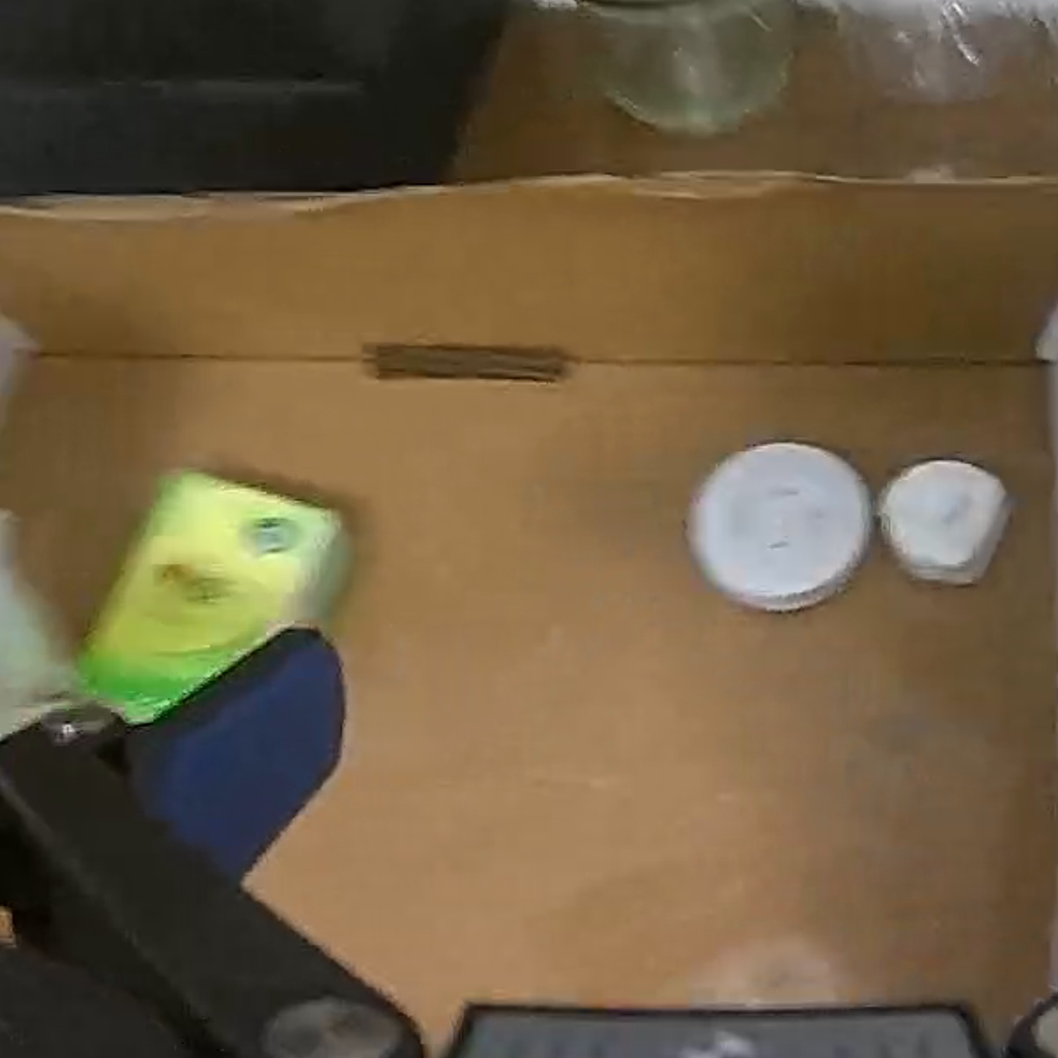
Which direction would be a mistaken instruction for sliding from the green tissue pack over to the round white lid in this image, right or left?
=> left
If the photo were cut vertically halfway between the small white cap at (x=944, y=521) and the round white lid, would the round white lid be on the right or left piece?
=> left
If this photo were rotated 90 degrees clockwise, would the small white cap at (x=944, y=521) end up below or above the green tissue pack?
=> below
